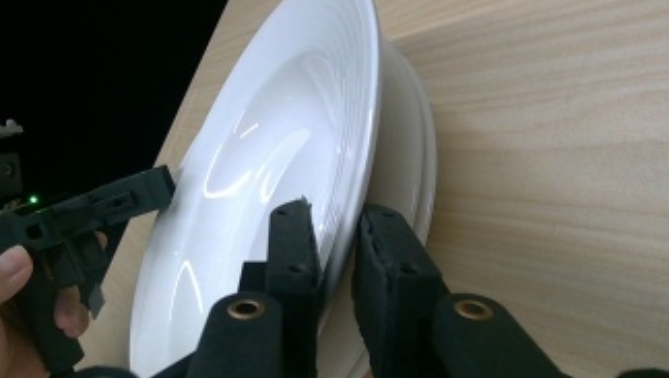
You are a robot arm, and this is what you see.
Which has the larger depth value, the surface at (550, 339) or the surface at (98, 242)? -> surface at (98, 242)
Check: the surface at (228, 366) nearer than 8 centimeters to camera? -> yes
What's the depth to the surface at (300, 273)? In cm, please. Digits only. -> 8
